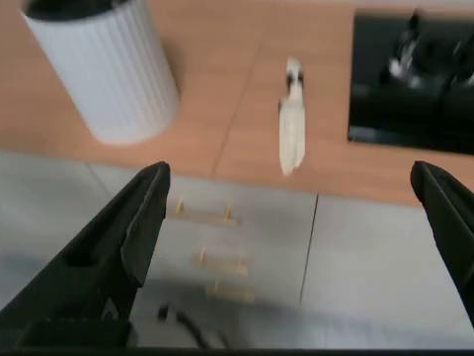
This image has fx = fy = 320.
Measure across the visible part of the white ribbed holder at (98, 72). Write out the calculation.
Actual span ≈ 14.4 cm
Endpoints: (64, 86), (161, 47)
Span in the image = √((161 - 64)² + (86 - 47)²) = 105 px
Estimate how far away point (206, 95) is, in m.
0.570
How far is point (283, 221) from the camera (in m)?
0.590
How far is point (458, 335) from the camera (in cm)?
102.3
